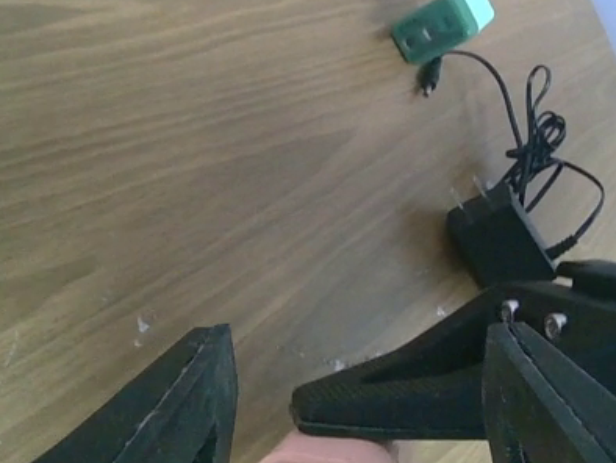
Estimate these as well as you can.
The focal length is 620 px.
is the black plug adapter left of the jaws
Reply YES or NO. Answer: NO
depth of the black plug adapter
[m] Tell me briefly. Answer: Approximately 0.298 m.
